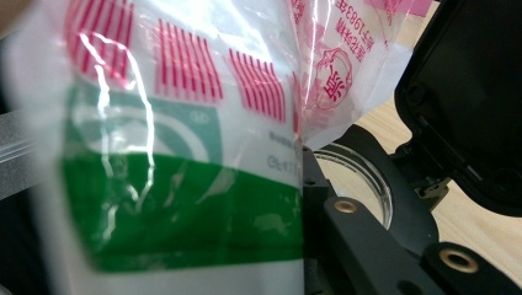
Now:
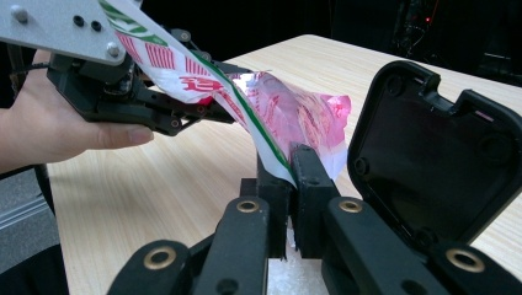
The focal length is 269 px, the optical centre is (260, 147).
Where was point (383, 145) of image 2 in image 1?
[458, 62]
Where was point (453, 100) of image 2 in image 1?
hidden
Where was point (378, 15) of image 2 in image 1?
out of view
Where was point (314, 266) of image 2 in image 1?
hidden
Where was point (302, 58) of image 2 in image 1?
out of view
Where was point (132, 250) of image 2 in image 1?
hidden
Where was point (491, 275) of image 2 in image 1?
on the gripper
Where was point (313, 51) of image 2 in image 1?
out of view
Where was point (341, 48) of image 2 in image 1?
out of view
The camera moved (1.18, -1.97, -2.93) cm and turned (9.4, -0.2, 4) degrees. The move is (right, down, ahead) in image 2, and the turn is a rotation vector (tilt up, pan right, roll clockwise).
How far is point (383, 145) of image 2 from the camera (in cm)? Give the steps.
In image 1: (458, 62)
Lens distortion: small
With the camera's turn undone = (458, 62) rotated by (-9.4, 0.2, -4) degrees = (447, 95)
Parallax in x = 447 - 383 = 64 px
Pixels from centre = 447 - 260 = 187 px
Depth = (focal length · move right - pixels from centre · move ahead) / parallax = (269 · 1.18 - 187 · (-2.93)) / 64 = (317.42 - (-547.91)) / 64 = 865.33 / 64 = 13.5 cm
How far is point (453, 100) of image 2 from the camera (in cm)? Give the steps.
In image 1: hidden, so can't triangulate
Depth by eye ≈ 38.6 cm
